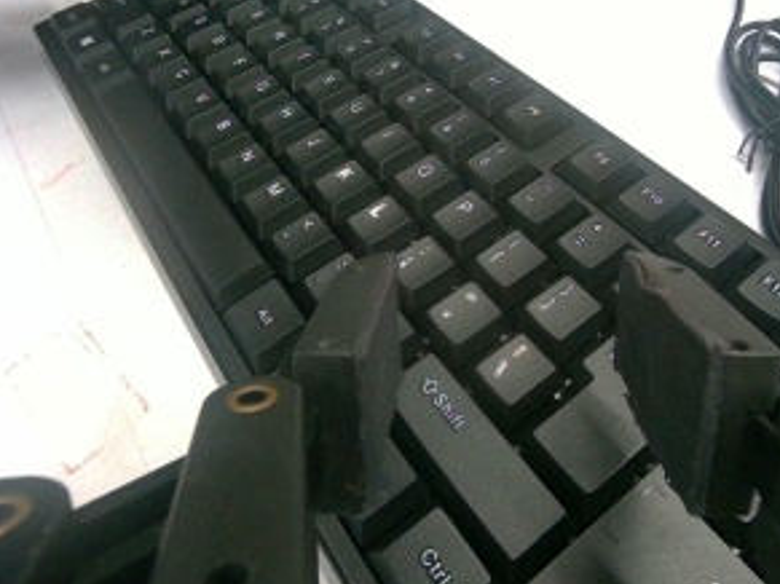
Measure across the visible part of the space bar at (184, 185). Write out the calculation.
True span ≈ 1.6 cm
Endpoints: (156, 205), (202, 174)
Span in pixels = √((202 - 156)² + (205 - 174)²) = 55 px
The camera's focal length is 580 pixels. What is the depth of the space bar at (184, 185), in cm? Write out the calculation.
Depth = focal length · true span / span in pixels = 580 · 1.6 / 55 = 16.9 cm
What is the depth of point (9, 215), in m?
0.200
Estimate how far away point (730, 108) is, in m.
0.208
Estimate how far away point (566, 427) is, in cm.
12.2
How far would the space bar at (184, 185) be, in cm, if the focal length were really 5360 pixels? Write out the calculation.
Depth = focal length · true span / span in pixels = 5360 · 1.6 / 55 = 155.9 cm
